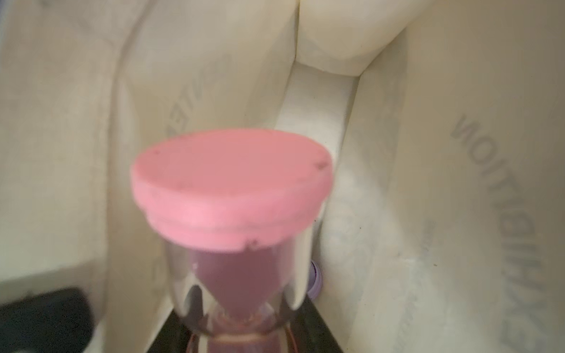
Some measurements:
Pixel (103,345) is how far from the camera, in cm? ~6.8 cm.
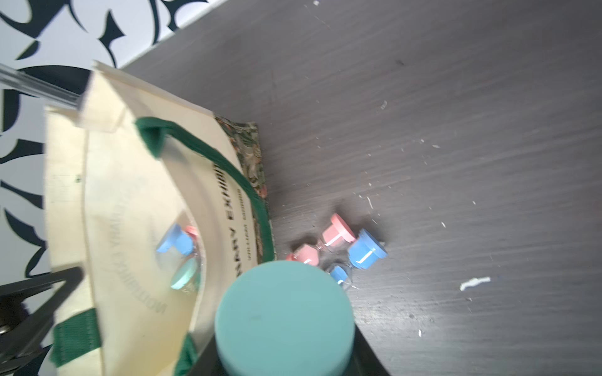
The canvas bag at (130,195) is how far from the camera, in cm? ~28.8 cm.
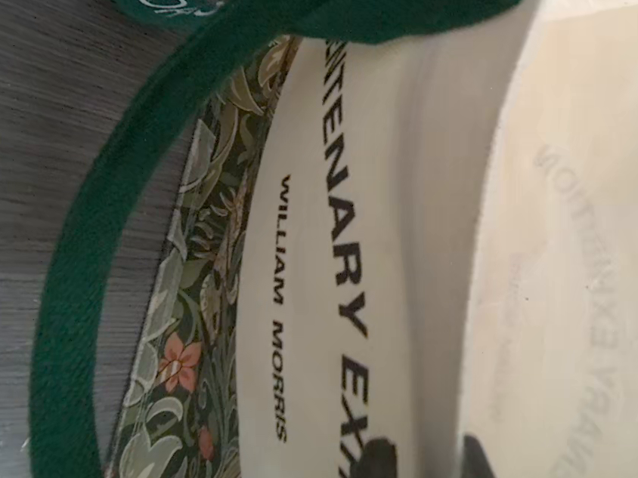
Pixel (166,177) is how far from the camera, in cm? ~25.9 cm.
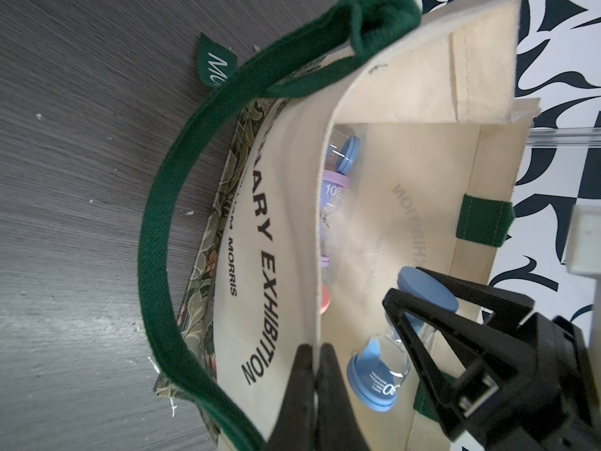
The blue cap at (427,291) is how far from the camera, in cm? ~17.3 cm.
